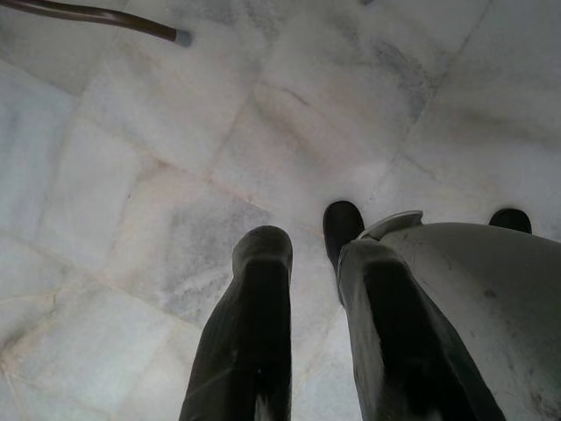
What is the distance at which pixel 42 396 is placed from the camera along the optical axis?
0.684 m

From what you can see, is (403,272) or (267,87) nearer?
(403,272)

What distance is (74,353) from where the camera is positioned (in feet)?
2.220

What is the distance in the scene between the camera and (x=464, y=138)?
2.007 ft

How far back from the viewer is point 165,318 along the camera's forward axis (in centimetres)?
66.2

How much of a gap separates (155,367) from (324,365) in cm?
32.3

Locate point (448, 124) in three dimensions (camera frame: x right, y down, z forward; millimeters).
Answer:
(289, -150, 613)

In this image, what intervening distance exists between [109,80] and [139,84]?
60 millimetres

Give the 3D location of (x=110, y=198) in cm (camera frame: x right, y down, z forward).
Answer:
(-32.7, -2.1, 65.8)

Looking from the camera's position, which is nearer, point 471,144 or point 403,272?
point 403,272

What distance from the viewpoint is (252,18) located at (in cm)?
62.5

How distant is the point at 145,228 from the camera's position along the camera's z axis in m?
0.656

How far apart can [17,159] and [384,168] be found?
0.691m

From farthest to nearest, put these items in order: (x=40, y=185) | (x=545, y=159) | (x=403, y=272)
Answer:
(x=40, y=185), (x=545, y=159), (x=403, y=272)

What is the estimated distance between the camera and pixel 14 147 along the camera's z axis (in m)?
0.665

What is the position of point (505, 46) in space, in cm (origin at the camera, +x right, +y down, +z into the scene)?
(38.4, -28.2, 60.2)

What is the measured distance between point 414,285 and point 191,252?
0.616 meters

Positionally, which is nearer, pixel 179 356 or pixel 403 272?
pixel 403 272

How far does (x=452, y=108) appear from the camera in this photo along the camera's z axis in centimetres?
61.1

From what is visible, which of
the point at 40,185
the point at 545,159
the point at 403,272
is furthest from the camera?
the point at 40,185

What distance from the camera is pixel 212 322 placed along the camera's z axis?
7.3 centimetres

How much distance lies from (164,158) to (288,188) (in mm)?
237

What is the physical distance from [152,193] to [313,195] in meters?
0.299
